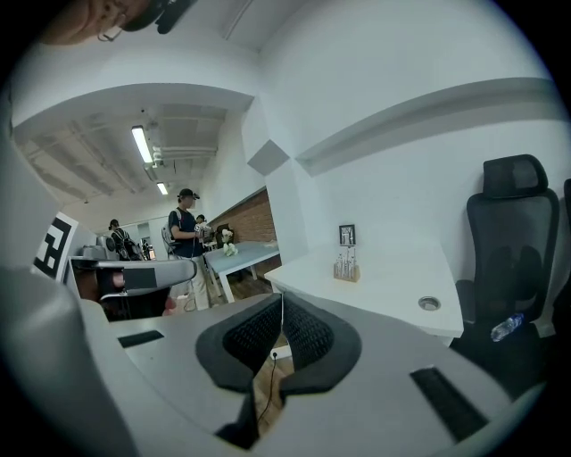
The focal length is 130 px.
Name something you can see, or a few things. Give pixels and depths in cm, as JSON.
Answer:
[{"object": "holder", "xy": [346, 266], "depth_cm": 50.5}]

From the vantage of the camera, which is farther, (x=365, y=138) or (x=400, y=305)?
(x=365, y=138)

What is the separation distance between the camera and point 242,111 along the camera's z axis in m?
1.01

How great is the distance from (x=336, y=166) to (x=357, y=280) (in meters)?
0.76

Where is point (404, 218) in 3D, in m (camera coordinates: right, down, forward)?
(0.679, -0.054, 0.611)

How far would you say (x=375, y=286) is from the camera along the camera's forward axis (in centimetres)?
40.4

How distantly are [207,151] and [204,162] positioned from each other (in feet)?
3.10

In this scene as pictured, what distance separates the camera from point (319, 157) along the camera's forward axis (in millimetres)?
954

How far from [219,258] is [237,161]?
136.1 cm

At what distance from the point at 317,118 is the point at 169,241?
6.263ft

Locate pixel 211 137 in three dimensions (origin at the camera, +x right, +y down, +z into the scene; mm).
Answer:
(-1525, -1905, 2325)

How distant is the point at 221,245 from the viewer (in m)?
2.56

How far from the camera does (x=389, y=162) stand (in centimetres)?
60.9

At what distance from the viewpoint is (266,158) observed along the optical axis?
1.03 m

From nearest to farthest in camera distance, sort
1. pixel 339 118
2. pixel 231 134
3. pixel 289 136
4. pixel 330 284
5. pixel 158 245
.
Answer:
1. pixel 330 284
2. pixel 339 118
3. pixel 289 136
4. pixel 231 134
5. pixel 158 245

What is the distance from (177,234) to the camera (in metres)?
1.35

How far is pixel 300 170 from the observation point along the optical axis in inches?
38.83

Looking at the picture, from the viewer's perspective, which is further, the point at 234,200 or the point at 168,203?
the point at 168,203
